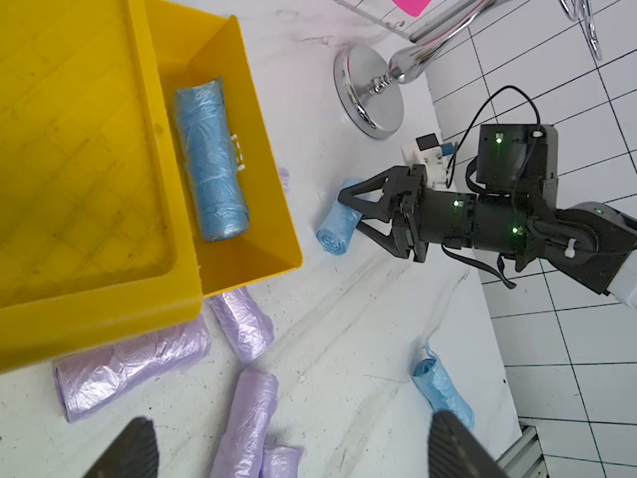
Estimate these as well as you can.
**Question:** From the tips of the fingers, how far is it to the blue roll at column 198, row 106 (cm)? Tell me briefly.
**Answer:** Something like 24.1 centimetres.

